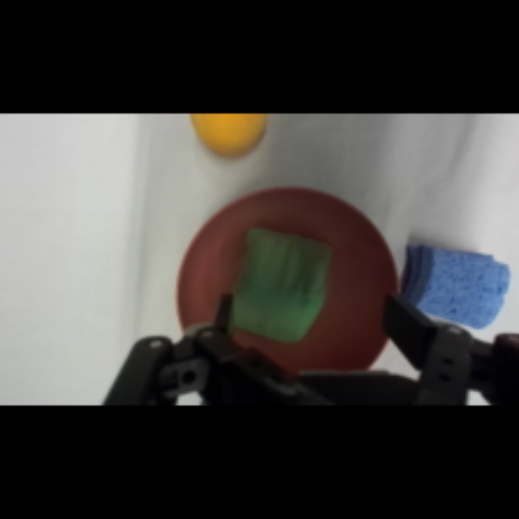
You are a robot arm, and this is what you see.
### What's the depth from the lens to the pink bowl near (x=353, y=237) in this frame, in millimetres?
Around 235 mm.

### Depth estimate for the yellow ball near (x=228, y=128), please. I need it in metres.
0.213 m.

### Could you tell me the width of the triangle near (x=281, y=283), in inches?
I'd estimate 3.1 in.

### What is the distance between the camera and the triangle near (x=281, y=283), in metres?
Close to 0.248 m.

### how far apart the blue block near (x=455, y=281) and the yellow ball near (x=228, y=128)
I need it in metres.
It's about 0.225 m.

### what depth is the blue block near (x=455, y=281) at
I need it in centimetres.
Close to 23.7 cm.

